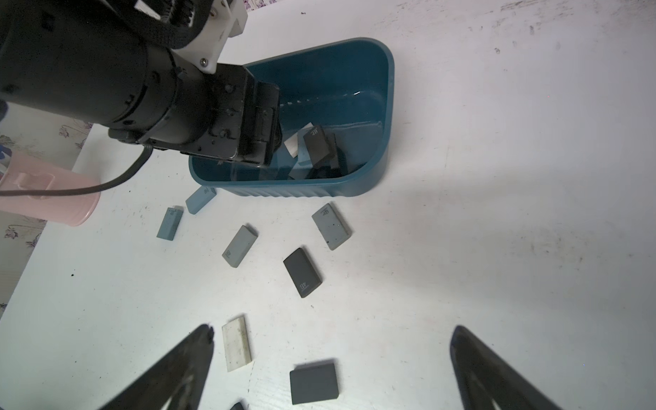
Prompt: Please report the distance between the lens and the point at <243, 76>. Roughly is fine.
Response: It's 7 inches away.

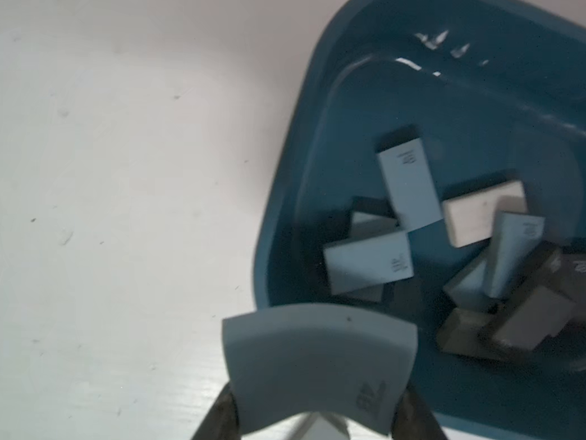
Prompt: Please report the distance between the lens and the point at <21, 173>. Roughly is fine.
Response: It's 8 inches away.

